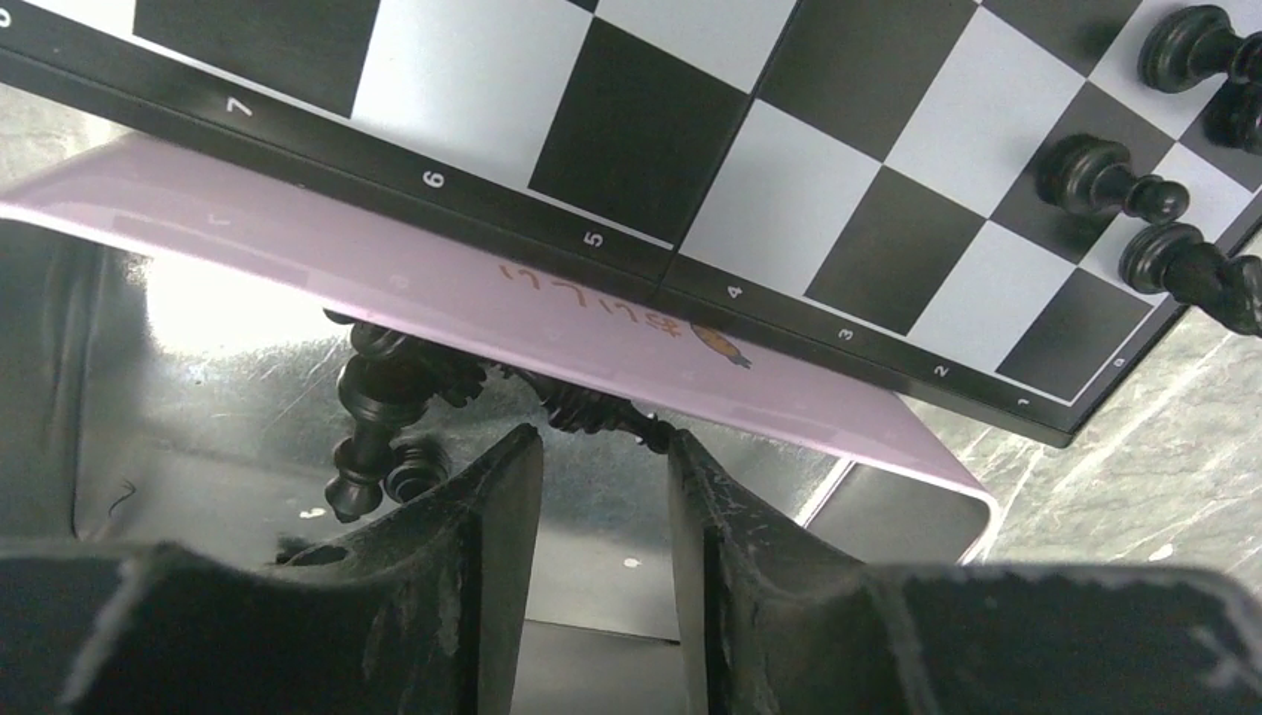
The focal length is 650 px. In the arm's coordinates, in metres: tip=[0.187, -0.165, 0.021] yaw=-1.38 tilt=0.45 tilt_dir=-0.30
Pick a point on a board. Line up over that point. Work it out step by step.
Board: pixel (773, 152)
Where the gripper would land: (598, 422)
Offset right in the image ≈ 0.034 m
Offset up in the image ≈ 0.063 m
Image right, in the arm's axes = (cos(yaw), sin(yaw)) = (cos(-1.38), sin(-1.38)) = (0.190, -0.982)
Image up, in the arm's axes = (-sin(yaw), cos(yaw)) = (0.982, 0.190)
Move = offset right · image right + offset up · image up = 0.034 · (0.190, -0.982) + 0.063 · (0.982, 0.190) = (0.068, -0.021) m
Target = tip + move = (0.187, -0.165) + (0.068, -0.021) = (0.255, -0.186) m
Distance to move = √(0.068² + (-0.021)²) = 0.071 m
Lined up before moving (within 0.02 m)? 0.071 ≥ 0.02, so no
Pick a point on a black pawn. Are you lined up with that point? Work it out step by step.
Black pawn: pixel (1088, 182)
Where the gripper would land: (598, 422)
Offset right in the image ≈ 0.103 m
Offset up in the image ≈ 0.057 m
Image right, in the arm's axes = (cos(yaw), sin(yaw)) = (cos(-1.38), sin(-1.38)) = (0.190, -0.982)
Image up, in the arm's axes = (-sin(yaw), cos(yaw)) = (0.982, 0.190)
Move = offset right · image right + offset up · image up = 0.103 · (0.190, -0.982) + 0.057 · (0.982, 0.190) = (0.076, -0.090) m
Target = tip + move = (0.187, -0.165) + (0.076, -0.090) = (0.263, -0.255) m
Distance to move = √(0.076² + (-0.090)²) = 0.118 m
Lined up (within 0.02 m)? 0.118 ≥ 0.02, so no
